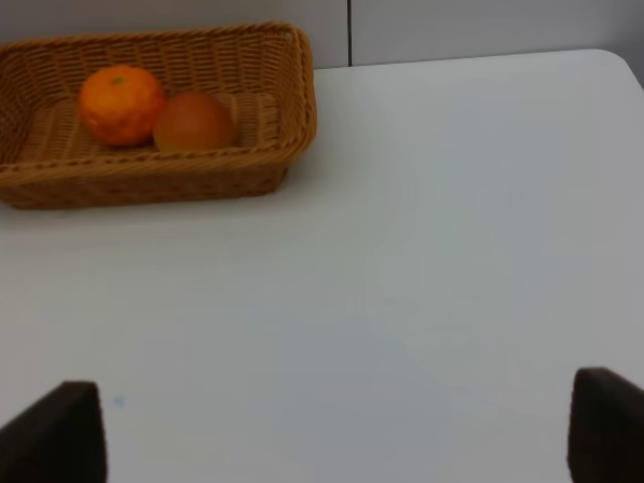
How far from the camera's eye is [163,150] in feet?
1.779

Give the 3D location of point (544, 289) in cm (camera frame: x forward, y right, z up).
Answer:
(46.7, 15.8, -3.4)

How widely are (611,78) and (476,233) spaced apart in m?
0.256

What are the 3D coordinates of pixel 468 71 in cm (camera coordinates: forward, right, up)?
(66.1, 14.8, 17.1)

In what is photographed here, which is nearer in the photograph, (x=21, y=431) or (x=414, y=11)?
(x=21, y=431)

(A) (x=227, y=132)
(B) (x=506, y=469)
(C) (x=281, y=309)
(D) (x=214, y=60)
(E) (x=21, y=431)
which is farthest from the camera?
(D) (x=214, y=60)

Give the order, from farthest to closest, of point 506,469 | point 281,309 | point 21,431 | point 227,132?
point 227,132 > point 281,309 > point 506,469 > point 21,431

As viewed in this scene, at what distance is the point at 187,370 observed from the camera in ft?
1.437

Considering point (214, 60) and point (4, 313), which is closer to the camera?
point (4, 313)

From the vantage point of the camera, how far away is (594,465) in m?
0.109

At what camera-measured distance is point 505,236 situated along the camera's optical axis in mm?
505

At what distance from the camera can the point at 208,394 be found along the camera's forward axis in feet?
1.394

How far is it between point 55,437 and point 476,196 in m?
0.472

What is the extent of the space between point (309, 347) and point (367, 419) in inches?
2.59

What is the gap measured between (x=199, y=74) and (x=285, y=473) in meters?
0.394

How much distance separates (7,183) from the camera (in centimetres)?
48.2

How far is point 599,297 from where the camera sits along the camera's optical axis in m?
0.460

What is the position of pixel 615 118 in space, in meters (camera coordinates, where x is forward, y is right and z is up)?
(0.595, 0.264, 0.111)

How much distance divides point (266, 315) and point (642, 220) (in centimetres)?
29.7

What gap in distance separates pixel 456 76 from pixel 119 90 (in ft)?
1.072

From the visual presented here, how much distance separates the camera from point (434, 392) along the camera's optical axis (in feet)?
1.365

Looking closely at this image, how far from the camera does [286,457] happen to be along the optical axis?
39.2cm

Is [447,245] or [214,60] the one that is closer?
[447,245]
